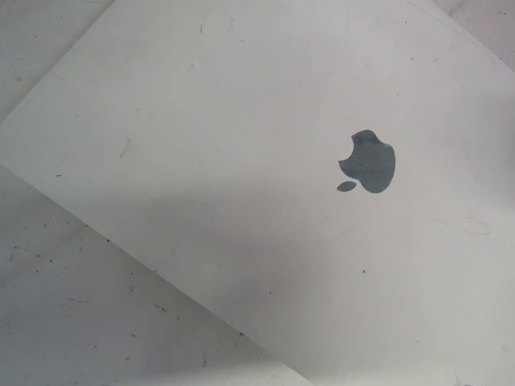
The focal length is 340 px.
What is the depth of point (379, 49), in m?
0.193
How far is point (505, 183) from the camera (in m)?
0.195
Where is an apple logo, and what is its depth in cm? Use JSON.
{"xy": [368, 165], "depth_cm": 18.1}
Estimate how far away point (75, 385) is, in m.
0.152
